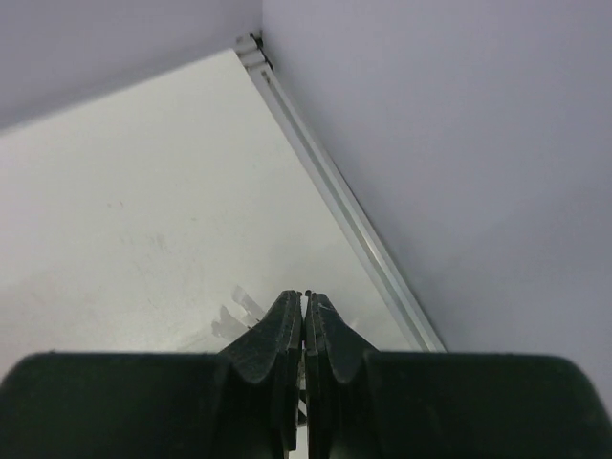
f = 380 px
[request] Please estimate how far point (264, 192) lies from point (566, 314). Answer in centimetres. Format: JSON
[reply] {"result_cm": 39.1}
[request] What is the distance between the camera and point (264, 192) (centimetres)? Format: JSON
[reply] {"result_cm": 55.6}
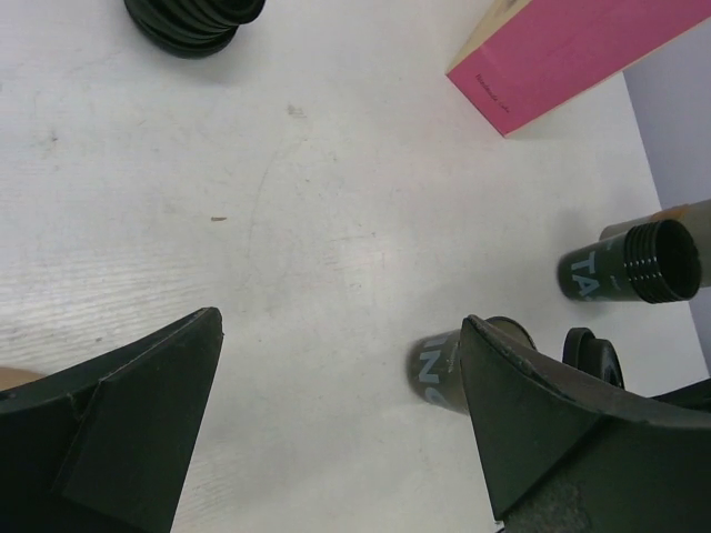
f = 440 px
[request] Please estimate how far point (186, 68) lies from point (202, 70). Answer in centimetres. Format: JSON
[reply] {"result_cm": 1.3}
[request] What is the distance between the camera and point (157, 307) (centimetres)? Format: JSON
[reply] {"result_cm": 32.0}
